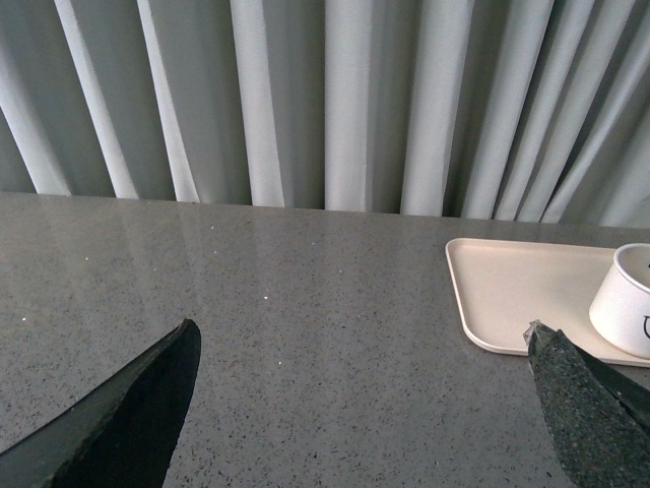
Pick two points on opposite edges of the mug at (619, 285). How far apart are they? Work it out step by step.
Actual size ≈ 10.6 cm
Edge pixels: (619, 247), (619, 348)
Size in pixels = 348 − 247 = 101 px
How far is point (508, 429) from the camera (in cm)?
34.0
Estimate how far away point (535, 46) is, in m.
0.51
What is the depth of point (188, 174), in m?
0.68
